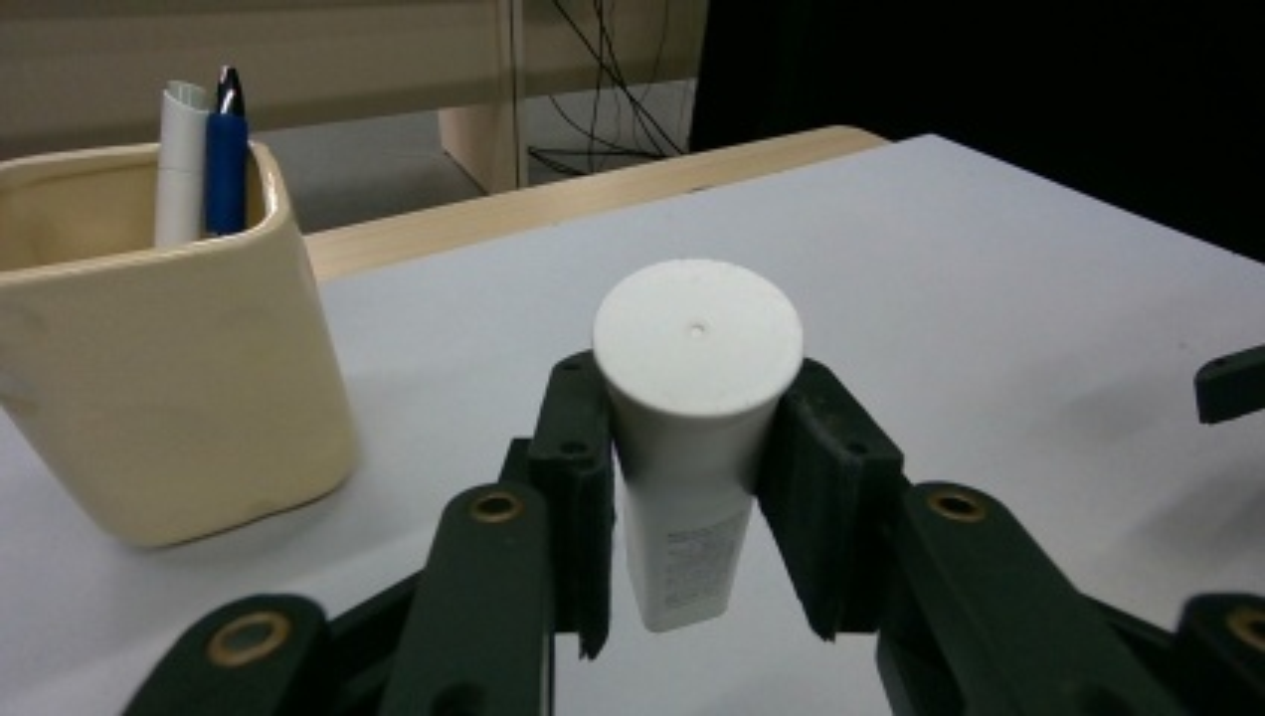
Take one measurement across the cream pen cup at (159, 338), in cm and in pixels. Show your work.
True size ≈ 13.2 cm
Opposite edges: (117, 146), (204, 536)
Size in pixels = sqrt((204 - 117)^2 + (536 - 146)^2) = 400 px
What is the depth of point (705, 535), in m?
0.11
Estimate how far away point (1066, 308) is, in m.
0.40
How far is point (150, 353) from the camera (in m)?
0.17
